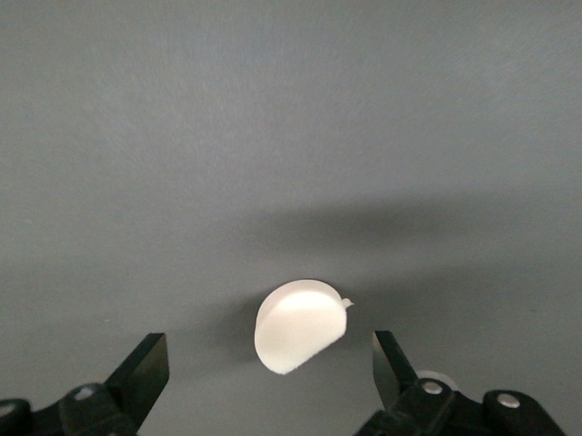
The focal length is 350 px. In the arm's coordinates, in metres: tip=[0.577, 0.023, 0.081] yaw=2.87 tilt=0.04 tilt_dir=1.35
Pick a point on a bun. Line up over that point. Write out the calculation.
Bun: pixel (300, 324)
Spot straight below the gripper: (278, 299)
Gap right in the picture: about 0.014 m
Gap up in the picture: about -0.015 m
Picture right, in the arm's axes = (cos(yaw), sin(yaw)) = (cos(2.87), sin(2.87)) = (-0.963, 0.268)
Picture up, in the arm's axes = (-sin(yaw), cos(yaw)) = (-0.268, -0.963)
Move = gap right * picture right + gap up * picture up = 0.014 * (-0.963, 0.268) + (-0.015) * (-0.268, -0.963) = (-0.009, 0.018) m
Goal = tip + move = (0.577, 0.023) + (-0.009, 0.018) = (0.568, 0.041) m
Length of the move = sqrt((-0.009)^2 + 0.018^2) = 0.02012 m
Lined up to begin with (within 0.02 m)? 0.02012 >= 0.02, so no
